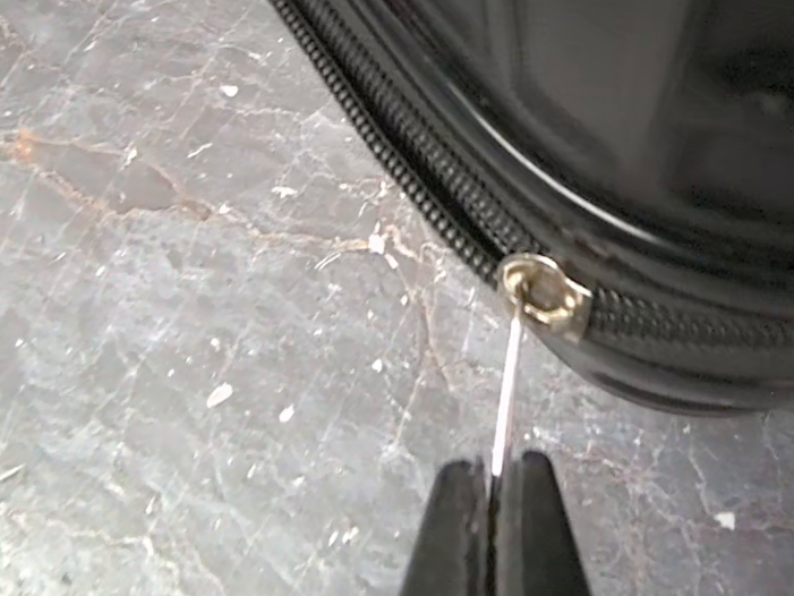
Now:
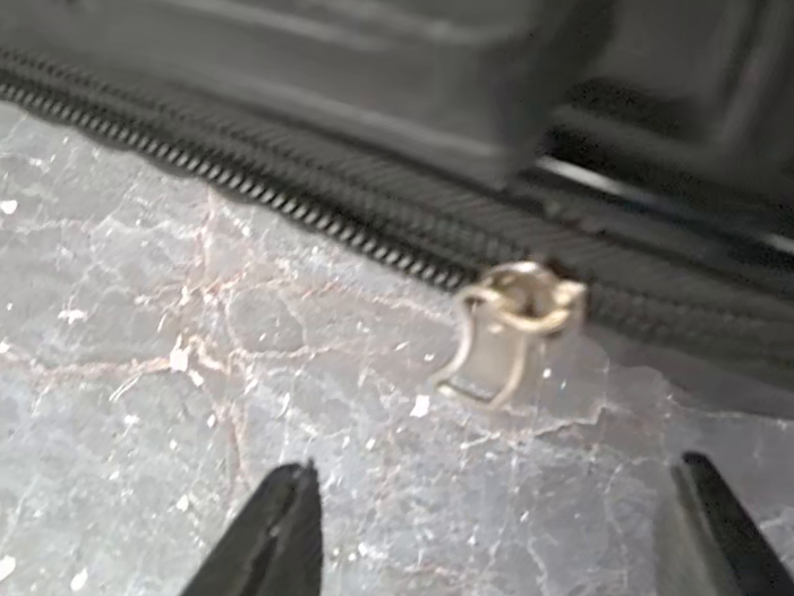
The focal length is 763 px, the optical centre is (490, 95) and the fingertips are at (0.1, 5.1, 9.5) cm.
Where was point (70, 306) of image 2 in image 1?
[282, 183]
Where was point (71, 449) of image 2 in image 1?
[281, 303]
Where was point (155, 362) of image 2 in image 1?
[356, 242]
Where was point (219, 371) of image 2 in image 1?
[412, 258]
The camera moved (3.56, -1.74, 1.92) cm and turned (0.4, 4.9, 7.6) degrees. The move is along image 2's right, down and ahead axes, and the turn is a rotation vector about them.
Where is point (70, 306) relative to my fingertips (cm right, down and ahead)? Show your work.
Match in image 1: (282, 183)
Lens distortion: small
With the camera's turn undone = (282, 183) rotated by (-0.4, -4.9, -7.6) degrees = (224, 223)
Parallax in x = 224 - 70 = 154 px
Pixels from centre = 224 - 490 = -266 px
Depth = (focal length · move right - pixels from centre · move ahead) / parallax = (763 · 3.56 - (-266) · 1.92) / 154 = (2716.28 - (-510.72)) / 154 = 3227 / 154 = 21.0 cm
Right of the camera ≈ -11.6 cm
Down from the camera ≈ 5.4 cm
Offset = (right, down, depth) - fingertips = (-11.6, 5.4, 21.0) - (0.1, 5.1, 9.5) = (-11.7, 0.3, 11.5) cm
Between the fingers? no
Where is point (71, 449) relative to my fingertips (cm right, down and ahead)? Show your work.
Match in image 1: (281, 303)
Lens distortion: small
With the camera's turn undone = (281, 303) rotated by (-0.4, -4.9, -7.6) degrees = (240, 345)
Parallax in x = 240 - 71 = 169 px
Pixels from centre = 240 - 490 = -250 px
Depth = (focal length · move right - pixels from centre · move ahead) / parallax = (763 · 3.56 - (-250) · 1.92) / 169 = (2716.28 - (-480)) / 169 = 3196.28 / 169 = 18.9 cm
Right of the camera ≈ -10.4 cm
Down from the camera ≈ 8.2 cm
Offset = (right, down, depth) - fingertips = (-10.4, 8.2, 18.9) - (0.1, 5.1, 9.5) = (-10.5, 3.1, 9.4) cm
Between the fingers? no
